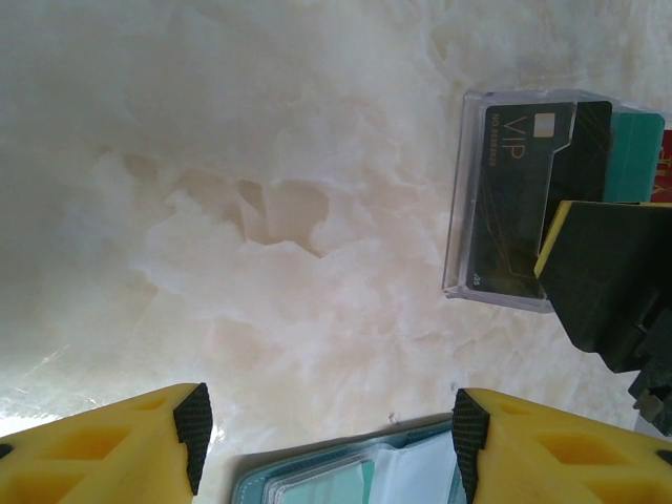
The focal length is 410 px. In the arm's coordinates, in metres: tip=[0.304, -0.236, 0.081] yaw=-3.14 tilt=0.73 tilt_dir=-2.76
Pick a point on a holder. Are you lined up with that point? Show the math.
Holder: pixel (347, 484)
Spot straight below the gripper: (210, 323)
Gap right in the image ≈ 0.055 m
Gap up in the image ≈ -0.086 m
Image right, in the arm's axes = (cos(yaw), sin(yaw)) = (cos(-3.14), sin(-3.14)) = (-1.000, -0.002)
Image up, in the arm's axes = (-sin(yaw), cos(yaw)) = (0.002, -1.000)
Move = gap right × image right + gap up × image up = 0.055 × (-1.000, -0.002) + (-0.086) × (0.002, -1.000) = (-0.055, 0.086) m
Target = tip + move = (0.304, -0.236) + (-0.055, 0.086) = (0.249, -0.150) m
Length of the move = √((-0.055)² + 0.086²) = 0.102 m
Lined up (within 0.02 m)? 0.102 ≥ 0.02, so no
